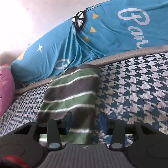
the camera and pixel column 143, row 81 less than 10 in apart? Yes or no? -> yes
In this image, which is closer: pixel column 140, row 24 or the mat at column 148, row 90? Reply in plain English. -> Between pixel column 140, row 24 and the mat at column 148, row 90, the one that comes first in depth is the mat at column 148, row 90.
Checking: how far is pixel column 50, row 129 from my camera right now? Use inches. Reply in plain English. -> Pixel column 50, row 129 is at a depth of 2.9 in.
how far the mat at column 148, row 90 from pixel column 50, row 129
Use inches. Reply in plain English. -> Going straight from the mat at column 148, row 90 to pixel column 50, row 129 covers 6.8 in.
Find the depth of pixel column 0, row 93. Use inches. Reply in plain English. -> Measured from the camera, pixel column 0, row 93 is 17.0 in away.
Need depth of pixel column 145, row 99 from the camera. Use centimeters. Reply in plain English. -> The estimated depth of pixel column 145, row 99 from the camera is 16.0 cm.
